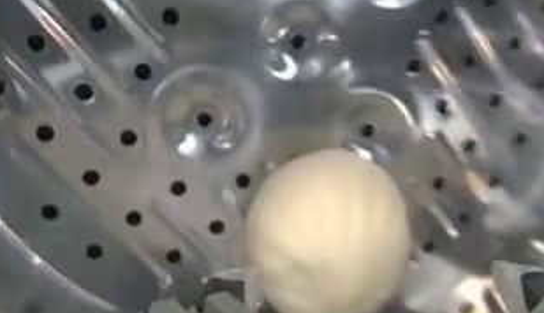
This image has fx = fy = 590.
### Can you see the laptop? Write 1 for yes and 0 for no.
0

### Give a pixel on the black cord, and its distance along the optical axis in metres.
not in the image

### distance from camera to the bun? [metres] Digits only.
0.214

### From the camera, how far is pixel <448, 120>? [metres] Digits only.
0.275

